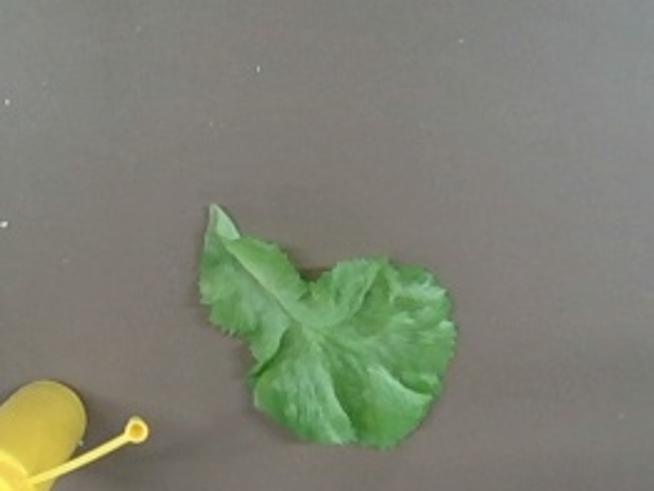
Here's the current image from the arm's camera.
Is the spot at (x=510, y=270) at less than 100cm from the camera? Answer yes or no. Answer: Yes.
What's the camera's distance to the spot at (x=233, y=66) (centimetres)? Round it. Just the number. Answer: 55
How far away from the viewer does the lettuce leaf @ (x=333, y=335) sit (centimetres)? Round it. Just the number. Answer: 55
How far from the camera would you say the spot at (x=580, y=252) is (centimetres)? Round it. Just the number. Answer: 57
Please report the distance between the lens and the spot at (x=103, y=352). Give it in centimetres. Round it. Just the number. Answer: 55
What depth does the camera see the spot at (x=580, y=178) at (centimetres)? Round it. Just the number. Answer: 57
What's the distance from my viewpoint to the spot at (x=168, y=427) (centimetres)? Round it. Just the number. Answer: 56
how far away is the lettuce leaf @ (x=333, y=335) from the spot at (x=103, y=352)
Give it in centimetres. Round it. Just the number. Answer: 13
